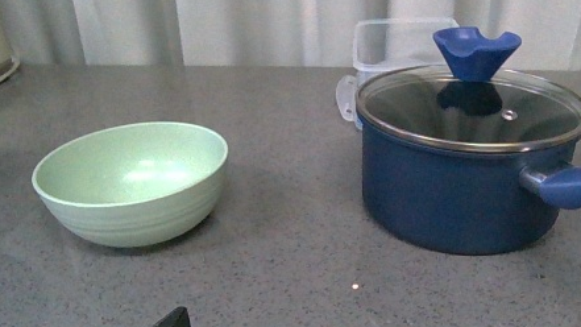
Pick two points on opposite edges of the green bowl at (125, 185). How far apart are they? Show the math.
True size ≈ 11.8 cm
Edges: (41, 198), (224, 172)
Apparent size = sqrt((224 - 41)^2 + (198 - 172)^2) = 185 px
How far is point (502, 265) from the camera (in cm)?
36.9
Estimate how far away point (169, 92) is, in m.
0.68
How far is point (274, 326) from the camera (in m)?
0.32
